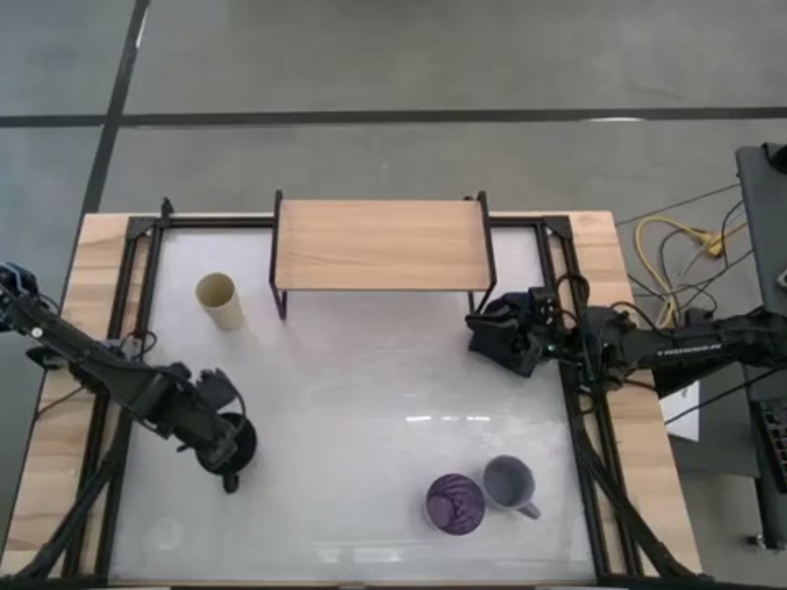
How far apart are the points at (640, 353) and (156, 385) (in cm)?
73.3
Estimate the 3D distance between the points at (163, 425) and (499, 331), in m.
0.526
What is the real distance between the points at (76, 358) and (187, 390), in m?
0.154
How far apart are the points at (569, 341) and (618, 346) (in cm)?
8.4
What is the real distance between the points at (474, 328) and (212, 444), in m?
0.441
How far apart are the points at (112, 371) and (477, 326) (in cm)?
54.7
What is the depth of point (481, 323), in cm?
83.8
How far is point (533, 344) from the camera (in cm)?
76.3
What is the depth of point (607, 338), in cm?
75.8
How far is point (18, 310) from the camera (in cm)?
65.1
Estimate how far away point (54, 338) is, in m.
0.660
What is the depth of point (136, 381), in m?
0.686
